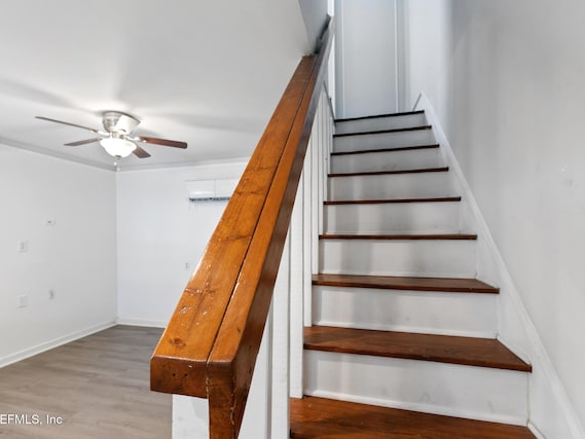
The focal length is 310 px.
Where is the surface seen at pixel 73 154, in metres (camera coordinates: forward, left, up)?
(3.55, 2.57, 0.76)

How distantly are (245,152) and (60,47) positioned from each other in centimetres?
233

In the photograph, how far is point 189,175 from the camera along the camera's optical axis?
4.11m

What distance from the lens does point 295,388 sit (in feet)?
3.54

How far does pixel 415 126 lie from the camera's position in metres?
2.71

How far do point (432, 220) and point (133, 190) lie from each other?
3.95 metres

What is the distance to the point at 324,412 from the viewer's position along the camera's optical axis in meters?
1.01

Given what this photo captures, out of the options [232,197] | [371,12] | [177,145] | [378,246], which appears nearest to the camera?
[232,197]

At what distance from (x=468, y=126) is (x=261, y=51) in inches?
45.3

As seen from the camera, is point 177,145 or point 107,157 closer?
point 177,145

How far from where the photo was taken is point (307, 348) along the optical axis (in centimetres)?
111

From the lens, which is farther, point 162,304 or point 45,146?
point 162,304

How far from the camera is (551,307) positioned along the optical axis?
94 centimetres

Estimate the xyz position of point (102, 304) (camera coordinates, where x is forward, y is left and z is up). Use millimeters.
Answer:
(4036, 2530, -1133)

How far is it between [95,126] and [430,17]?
2956 mm

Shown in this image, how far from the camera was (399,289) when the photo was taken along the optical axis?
4.16 feet

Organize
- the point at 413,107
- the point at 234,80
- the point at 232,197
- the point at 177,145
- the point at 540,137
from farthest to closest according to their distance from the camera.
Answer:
the point at 413,107 → the point at 177,145 → the point at 234,80 → the point at 540,137 → the point at 232,197

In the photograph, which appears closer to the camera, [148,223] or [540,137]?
[540,137]

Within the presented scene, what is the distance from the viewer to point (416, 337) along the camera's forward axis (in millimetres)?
1200

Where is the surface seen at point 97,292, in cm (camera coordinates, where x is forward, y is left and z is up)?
(397, 256, -95)

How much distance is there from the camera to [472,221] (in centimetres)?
155

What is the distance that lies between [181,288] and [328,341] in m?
3.36

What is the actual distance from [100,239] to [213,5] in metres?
3.75
